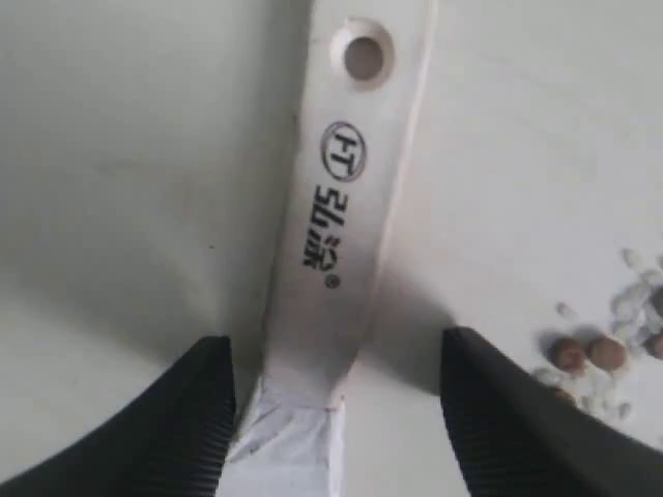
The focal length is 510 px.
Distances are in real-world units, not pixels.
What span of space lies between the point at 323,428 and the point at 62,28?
0.382 feet

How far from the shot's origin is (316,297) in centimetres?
11.5

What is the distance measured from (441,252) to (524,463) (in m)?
0.048

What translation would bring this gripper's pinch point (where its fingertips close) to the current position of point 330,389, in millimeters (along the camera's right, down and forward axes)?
(-1, 5, 3)

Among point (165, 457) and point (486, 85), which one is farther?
point (486, 85)

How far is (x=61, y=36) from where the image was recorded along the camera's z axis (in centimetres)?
12.6

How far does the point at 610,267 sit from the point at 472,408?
1.74 inches

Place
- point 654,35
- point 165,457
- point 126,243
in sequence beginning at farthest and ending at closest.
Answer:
point 126,243 > point 654,35 > point 165,457

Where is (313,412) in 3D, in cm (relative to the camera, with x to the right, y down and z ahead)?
(-0.4, 4.5, 12.4)

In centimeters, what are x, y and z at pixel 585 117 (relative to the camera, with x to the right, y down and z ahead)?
(5.5, -2.4, 11.0)

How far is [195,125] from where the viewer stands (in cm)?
12.5

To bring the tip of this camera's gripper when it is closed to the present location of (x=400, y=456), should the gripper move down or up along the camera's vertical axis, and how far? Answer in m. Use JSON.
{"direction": "down", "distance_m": 0.024}

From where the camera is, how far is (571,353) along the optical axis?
11.9 cm

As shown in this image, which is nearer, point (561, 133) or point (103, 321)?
point (561, 133)

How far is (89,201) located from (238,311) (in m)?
0.048

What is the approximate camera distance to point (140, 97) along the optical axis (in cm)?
12.6

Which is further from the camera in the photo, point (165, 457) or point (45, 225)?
point (45, 225)

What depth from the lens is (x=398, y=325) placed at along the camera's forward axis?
0.124 m

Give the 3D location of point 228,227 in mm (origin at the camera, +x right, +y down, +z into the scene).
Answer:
(-26, 0, 128)

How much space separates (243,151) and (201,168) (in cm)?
1.2

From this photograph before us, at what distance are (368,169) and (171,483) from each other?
0.226 ft

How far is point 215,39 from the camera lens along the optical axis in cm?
12.1

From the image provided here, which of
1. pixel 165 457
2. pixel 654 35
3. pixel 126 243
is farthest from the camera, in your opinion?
pixel 126 243

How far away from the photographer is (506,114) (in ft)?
0.368

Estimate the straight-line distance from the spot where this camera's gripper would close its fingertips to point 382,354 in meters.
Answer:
0.013

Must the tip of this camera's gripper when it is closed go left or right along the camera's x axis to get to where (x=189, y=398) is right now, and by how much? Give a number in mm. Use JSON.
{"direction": "left", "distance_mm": 28}

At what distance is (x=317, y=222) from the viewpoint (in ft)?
0.360
